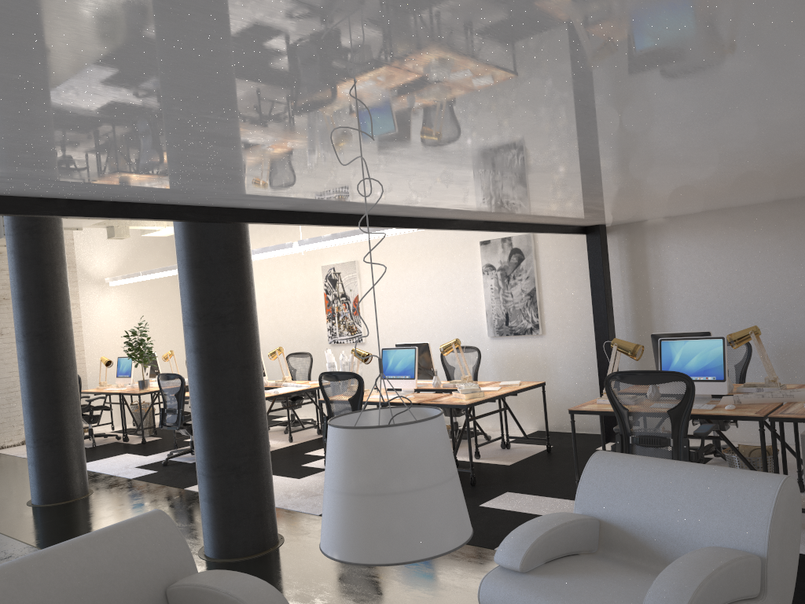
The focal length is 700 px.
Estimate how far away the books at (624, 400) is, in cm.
545.2
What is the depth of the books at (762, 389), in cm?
538.0
